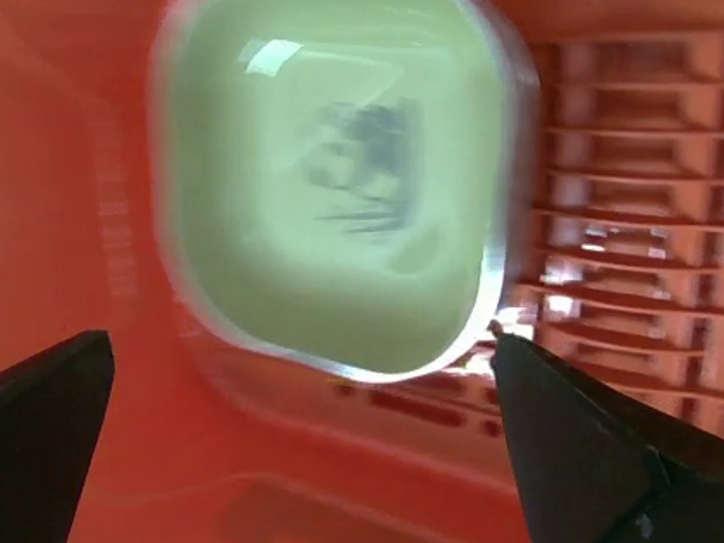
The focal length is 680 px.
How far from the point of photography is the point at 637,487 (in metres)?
0.08

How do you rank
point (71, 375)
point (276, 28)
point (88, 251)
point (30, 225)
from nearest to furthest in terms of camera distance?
point (71, 375)
point (276, 28)
point (30, 225)
point (88, 251)

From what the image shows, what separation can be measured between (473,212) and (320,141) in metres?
0.07

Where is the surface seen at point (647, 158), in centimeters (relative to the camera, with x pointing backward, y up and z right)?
(-24.0, 4.0, 10.0)

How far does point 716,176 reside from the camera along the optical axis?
0.759 feet

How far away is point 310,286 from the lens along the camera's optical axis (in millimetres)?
282

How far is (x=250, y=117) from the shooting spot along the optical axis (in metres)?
0.27

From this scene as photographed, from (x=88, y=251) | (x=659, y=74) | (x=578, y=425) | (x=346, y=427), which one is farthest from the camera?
(x=346, y=427)

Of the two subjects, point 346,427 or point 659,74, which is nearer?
point 659,74

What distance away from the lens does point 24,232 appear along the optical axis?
11.33 inches

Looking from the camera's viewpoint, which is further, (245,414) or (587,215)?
(245,414)

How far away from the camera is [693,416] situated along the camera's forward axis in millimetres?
257

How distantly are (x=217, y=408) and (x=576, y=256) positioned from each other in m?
0.21

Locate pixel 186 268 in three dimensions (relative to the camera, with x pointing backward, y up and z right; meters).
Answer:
(-0.273, 0.001, -0.072)

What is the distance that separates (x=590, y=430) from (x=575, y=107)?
0.577 feet

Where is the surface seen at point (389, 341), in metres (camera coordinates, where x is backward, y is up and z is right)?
(-0.258, -0.026, 0.010)

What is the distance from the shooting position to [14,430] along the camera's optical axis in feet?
0.34

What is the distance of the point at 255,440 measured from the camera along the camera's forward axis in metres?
0.35

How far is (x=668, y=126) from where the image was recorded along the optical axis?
0.23 metres

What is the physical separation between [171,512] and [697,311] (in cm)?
23.6

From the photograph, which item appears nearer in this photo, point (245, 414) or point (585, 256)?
point (585, 256)

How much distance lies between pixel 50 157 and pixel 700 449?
0.928ft

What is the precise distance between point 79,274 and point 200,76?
119 millimetres
